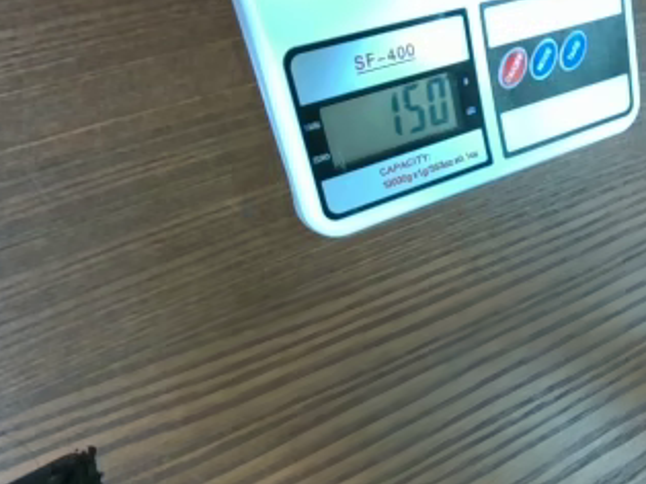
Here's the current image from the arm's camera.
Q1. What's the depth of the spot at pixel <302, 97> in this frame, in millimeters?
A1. 207 millimeters

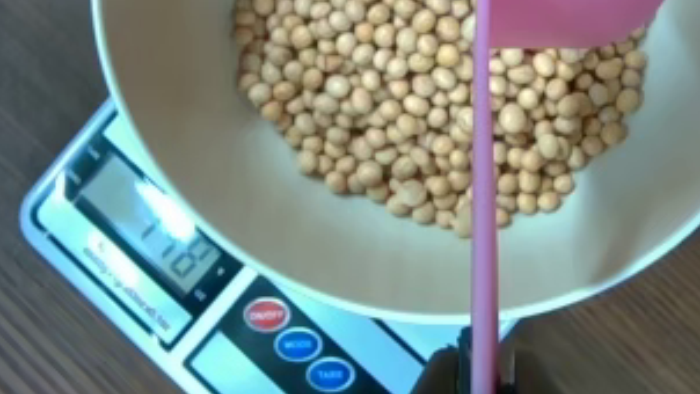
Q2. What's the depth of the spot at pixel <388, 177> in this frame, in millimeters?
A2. 229 millimeters

